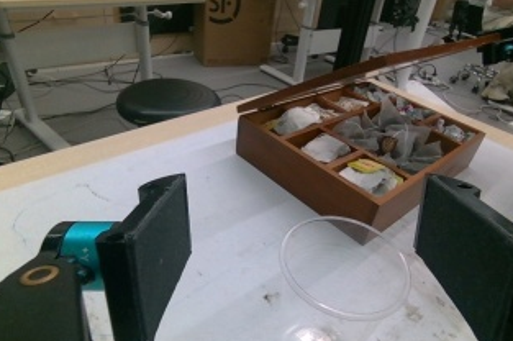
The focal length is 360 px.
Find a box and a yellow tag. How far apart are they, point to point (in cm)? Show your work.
Box: pixel (231, 31), depth ≈ 253.5 cm
Yellow tag: pixel (367, 166), depth ≈ 35.0 cm
Offset across the image ≈ 118.1 cm
Depth offset = 253.5 − 35.0 = 218.5 cm
Distance = √(offset across the image² + depth offset²) = √(118.1² + 218.5²) = 248.4 cm
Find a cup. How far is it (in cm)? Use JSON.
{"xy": [345, 271], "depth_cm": 22.7}
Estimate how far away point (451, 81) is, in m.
3.022
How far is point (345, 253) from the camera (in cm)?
22.7
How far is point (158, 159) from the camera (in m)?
0.407
